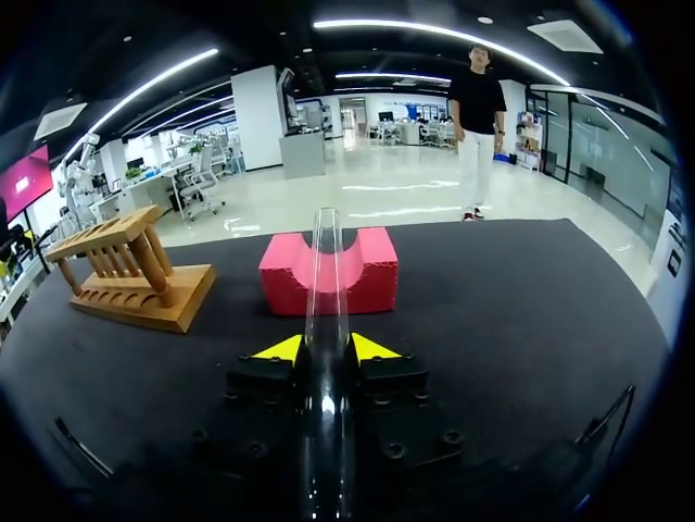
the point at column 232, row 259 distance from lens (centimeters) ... 21
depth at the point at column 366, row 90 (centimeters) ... 480
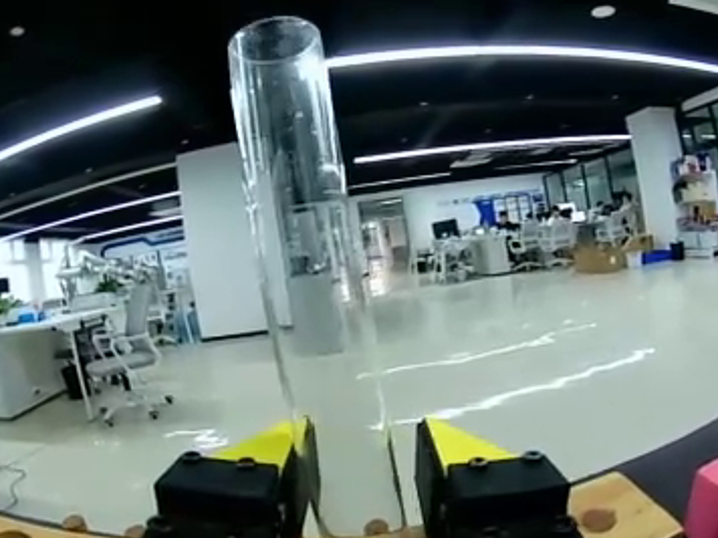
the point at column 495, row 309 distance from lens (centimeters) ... 422
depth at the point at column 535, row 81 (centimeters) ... 443
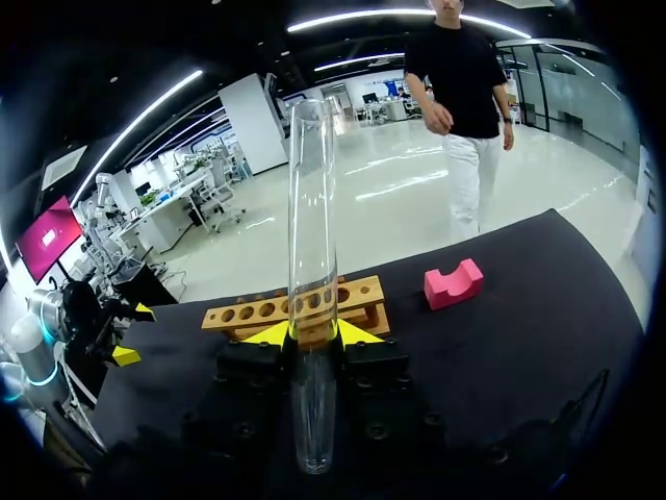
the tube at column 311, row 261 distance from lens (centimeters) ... 9
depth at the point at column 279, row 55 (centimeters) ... 310
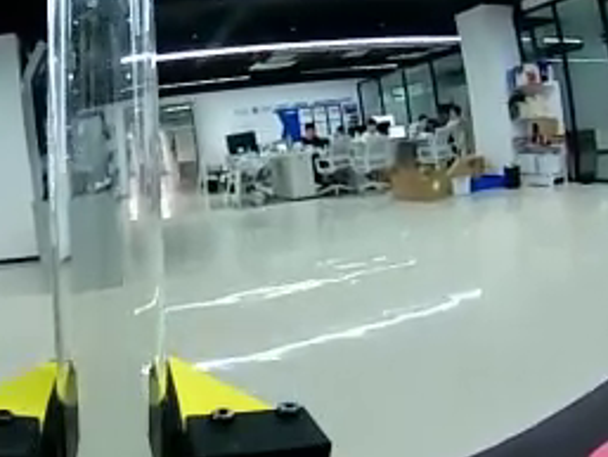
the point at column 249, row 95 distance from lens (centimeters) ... 531
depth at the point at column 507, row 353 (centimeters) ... 209
